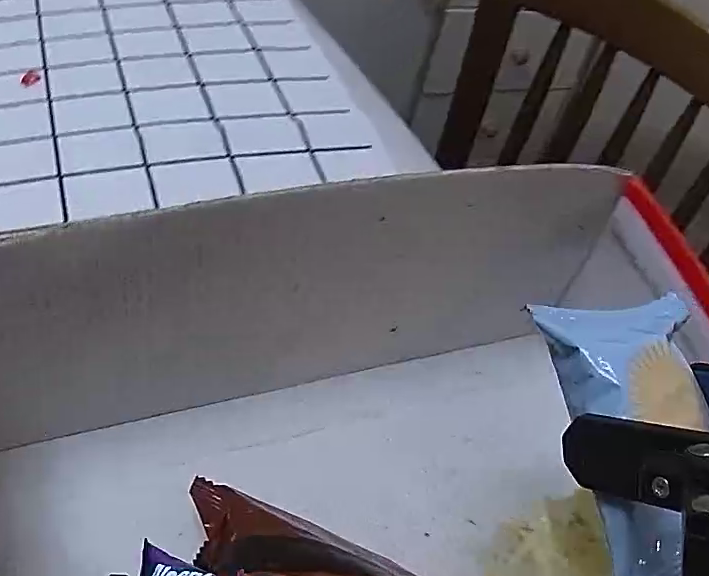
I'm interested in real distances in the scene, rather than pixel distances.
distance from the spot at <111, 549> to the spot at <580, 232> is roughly 0.233 m
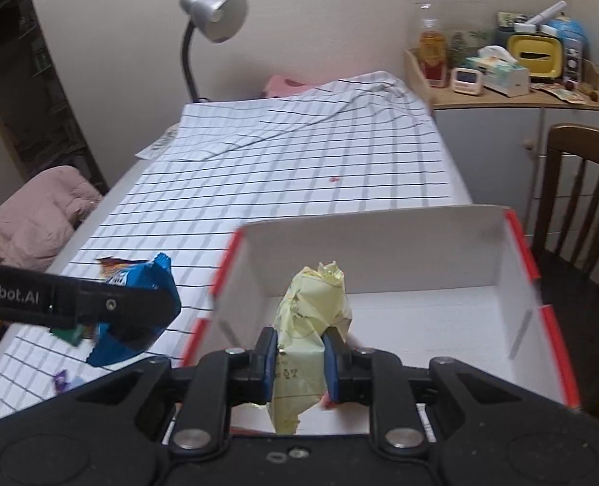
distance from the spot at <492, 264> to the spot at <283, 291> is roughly 0.242 m
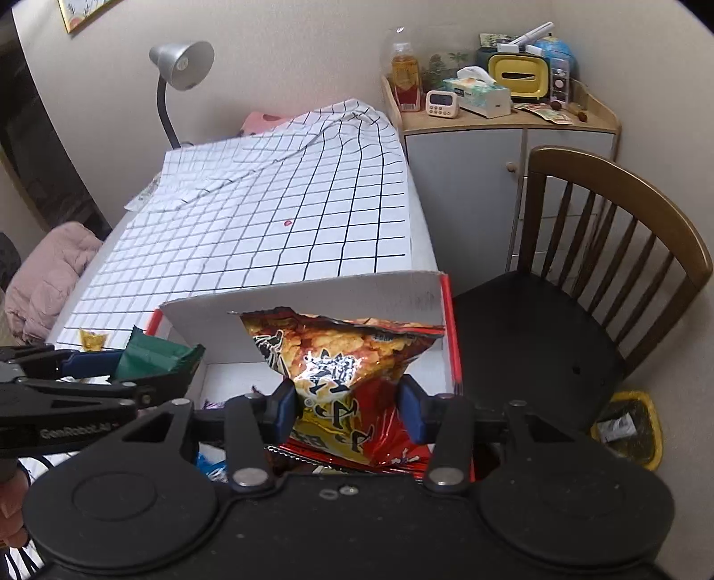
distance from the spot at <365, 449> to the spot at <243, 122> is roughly 1.093 m
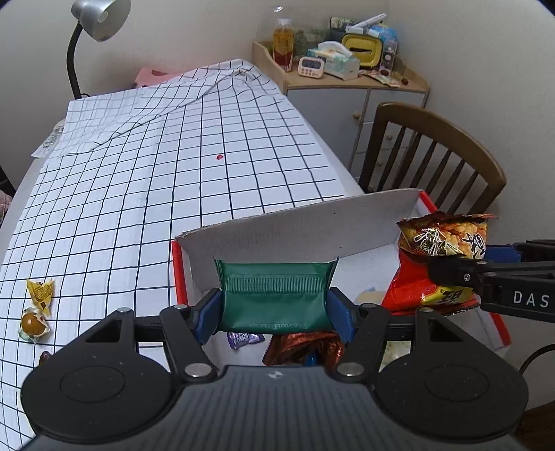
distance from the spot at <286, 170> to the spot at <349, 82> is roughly 0.495 m
